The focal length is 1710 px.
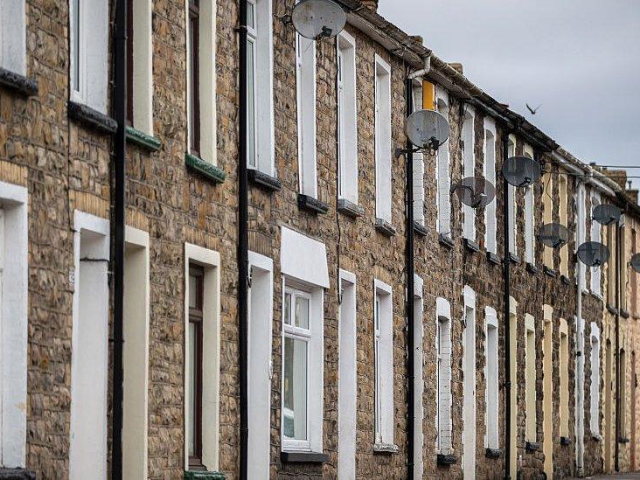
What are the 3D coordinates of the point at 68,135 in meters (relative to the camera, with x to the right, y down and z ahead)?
(-2.11, -0.87, 14.34)

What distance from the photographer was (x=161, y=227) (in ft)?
54.0

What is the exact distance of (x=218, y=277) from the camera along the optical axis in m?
18.0

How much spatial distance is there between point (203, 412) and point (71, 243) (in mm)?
4036

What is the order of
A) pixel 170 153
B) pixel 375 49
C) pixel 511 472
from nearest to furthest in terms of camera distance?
pixel 170 153, pixel 375 49, pixel 511 472

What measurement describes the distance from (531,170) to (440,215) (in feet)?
9.59

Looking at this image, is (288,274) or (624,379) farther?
(624,379)

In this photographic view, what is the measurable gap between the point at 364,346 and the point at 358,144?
280 centimetres

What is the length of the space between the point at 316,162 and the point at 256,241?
2544 millimetres

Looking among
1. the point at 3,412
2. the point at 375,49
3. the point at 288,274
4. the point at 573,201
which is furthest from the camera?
the point at 573,201

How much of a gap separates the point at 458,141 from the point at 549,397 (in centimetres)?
876

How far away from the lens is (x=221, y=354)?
18107 millimetres

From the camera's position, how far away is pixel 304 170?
2127 centimetres

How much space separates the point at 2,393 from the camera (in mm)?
13217

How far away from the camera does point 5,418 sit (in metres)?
13.2

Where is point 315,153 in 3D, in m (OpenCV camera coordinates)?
(-0.06, -1.09, 21.49)

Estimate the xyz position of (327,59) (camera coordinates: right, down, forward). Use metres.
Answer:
(0.10, -2.36, 22.41)

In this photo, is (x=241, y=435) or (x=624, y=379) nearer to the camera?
(x=241, y=435)

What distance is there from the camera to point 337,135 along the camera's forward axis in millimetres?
22686

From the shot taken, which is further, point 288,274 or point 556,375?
point 556,375

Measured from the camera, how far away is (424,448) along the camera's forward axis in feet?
86.2

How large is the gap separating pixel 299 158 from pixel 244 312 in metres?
3.08

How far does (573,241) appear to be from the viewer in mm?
39340
